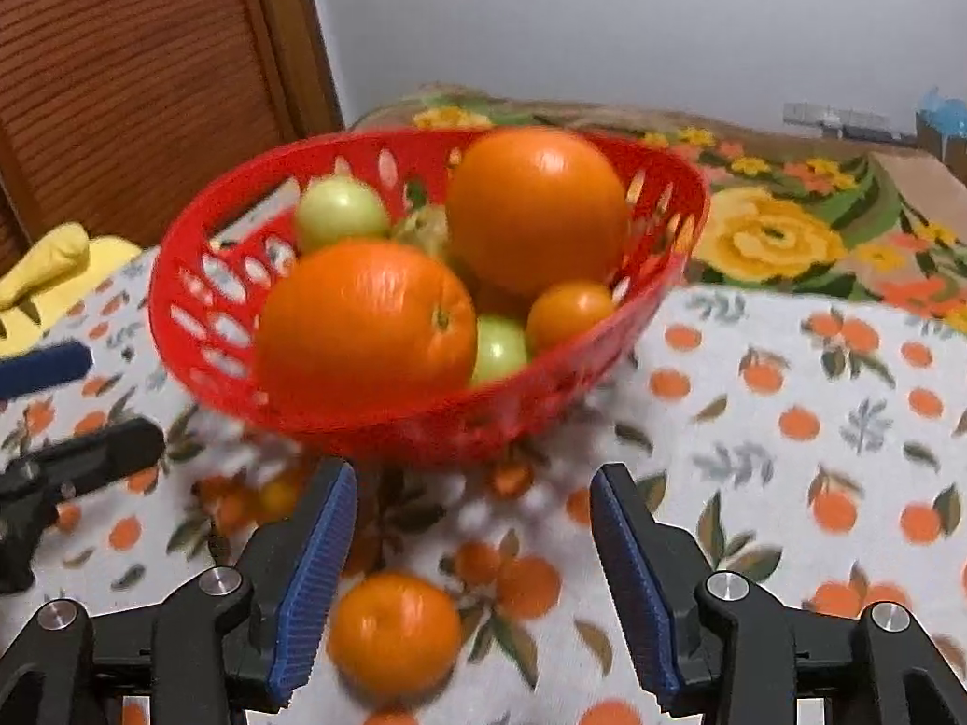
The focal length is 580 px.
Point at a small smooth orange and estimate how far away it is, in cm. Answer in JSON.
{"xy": [567, 310], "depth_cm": 21.7}
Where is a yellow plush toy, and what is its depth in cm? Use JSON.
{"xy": [64, 264], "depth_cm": 65.1}
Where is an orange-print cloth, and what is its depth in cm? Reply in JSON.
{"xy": [837, 453], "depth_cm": 21.2}
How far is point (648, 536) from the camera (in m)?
0.09
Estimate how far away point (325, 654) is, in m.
0.18
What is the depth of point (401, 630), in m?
0.16
